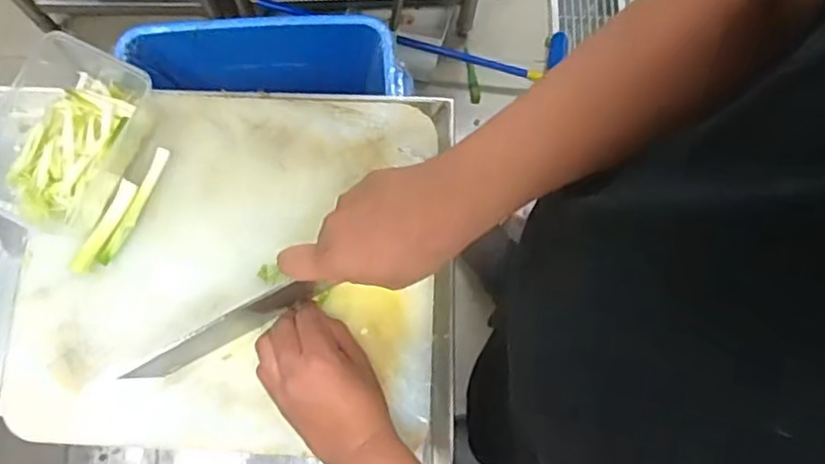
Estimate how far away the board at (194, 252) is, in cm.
61.3
